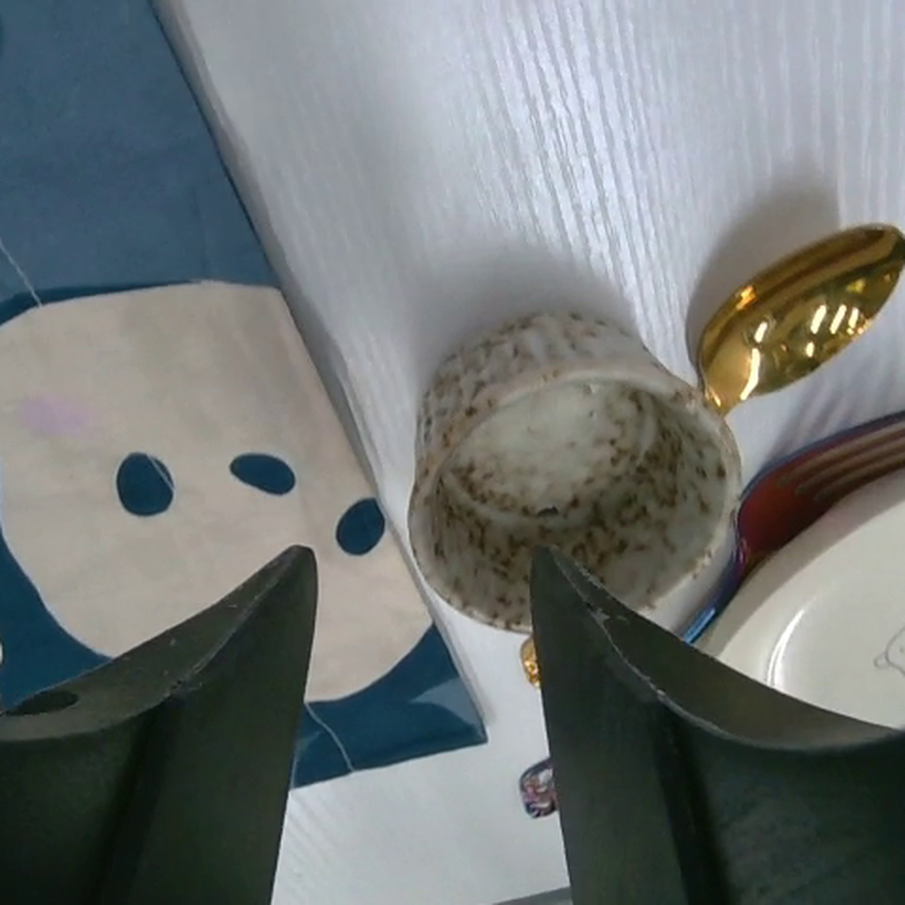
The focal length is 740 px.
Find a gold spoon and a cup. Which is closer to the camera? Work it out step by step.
Gold spoon: pixel (819, 296), depth ≈ 15.8 cm
Cup: pixel (559, 438), depth ≈ 18.8 cm
Depths: 15.8 < 18.8
Closer: gold spoon
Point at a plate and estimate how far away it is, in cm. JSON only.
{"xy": [894, 617], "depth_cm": 23.7}
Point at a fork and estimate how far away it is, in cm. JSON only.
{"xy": [798, 489], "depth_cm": 20.6}
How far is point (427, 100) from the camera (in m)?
0.147
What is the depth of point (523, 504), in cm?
19.8
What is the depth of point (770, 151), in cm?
15.7
